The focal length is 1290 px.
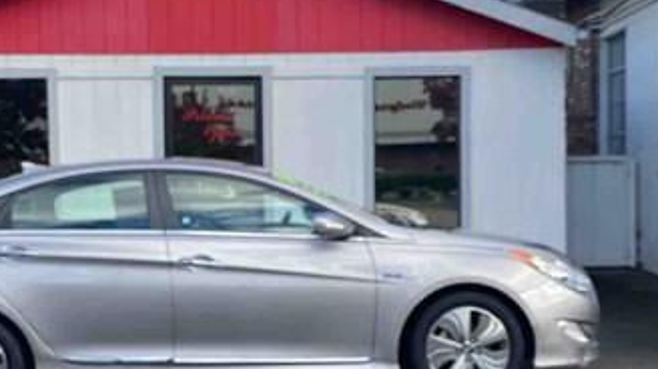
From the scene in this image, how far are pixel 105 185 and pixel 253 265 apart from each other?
100 cm

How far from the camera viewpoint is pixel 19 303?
7.00 metres

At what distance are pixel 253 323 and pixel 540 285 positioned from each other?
1641 millimetres

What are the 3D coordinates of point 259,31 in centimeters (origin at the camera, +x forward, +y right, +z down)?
(1162, -62, -137)

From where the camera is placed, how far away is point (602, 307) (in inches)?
447

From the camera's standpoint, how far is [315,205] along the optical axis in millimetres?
7342

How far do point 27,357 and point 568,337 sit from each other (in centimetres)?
305

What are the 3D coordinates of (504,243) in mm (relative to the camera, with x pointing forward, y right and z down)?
(7378, 1005, 340)

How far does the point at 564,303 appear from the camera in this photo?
732 centimetres

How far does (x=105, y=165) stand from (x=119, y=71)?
427 cm

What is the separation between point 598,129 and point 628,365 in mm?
8968

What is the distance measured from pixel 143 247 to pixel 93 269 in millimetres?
301

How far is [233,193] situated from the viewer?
735 centimetres

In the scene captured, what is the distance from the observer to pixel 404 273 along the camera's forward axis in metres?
7.17

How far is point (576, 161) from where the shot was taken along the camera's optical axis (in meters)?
14.4

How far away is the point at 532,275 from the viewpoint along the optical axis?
730 cm

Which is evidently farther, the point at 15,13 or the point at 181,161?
the point at 15,13

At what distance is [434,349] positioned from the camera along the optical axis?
7.23 m

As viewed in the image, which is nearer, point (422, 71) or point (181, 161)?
point (181, 161)

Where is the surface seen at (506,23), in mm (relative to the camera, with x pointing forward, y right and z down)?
(11486, 1570, -1425)
